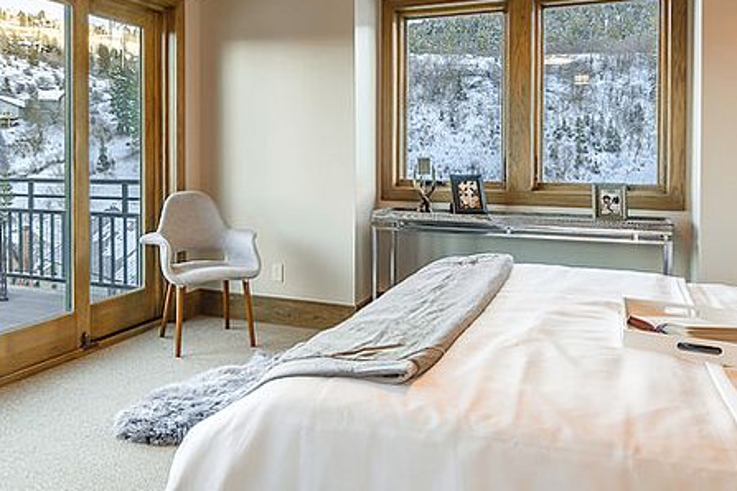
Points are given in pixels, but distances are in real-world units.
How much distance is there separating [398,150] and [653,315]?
295 centimetres

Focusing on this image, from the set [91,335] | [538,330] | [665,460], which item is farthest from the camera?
[91,335]

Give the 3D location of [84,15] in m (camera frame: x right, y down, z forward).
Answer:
(-1.62, -1.31, 3.83)

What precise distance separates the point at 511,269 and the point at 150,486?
1601 mm

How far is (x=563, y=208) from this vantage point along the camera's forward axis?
4.63 metres

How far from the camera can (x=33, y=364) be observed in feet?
12.1

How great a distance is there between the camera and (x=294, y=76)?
455 cm

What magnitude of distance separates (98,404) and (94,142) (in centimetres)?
156

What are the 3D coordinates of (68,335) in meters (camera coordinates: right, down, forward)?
(-1.68, 0.49, 3.93)

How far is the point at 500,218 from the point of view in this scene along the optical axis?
434cm

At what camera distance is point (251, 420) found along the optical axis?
1.63 meters

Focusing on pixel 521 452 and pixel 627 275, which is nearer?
pixel 521 452

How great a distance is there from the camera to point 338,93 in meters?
4.46

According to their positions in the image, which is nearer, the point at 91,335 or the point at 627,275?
the point at 627,275

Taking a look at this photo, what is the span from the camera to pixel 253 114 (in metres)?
4.70

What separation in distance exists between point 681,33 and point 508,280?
2.34 m

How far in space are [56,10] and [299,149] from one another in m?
1.69

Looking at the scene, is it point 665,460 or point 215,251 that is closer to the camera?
point 665,460

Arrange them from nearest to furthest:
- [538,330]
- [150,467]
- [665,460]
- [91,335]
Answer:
[665,460] → [538,330] → [150,467] → [91,335]

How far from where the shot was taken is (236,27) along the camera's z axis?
4.66 m

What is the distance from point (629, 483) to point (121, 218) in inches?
143

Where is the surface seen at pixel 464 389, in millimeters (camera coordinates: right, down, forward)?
(199, 303, 1626)

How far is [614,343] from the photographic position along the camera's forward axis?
6.68 feet
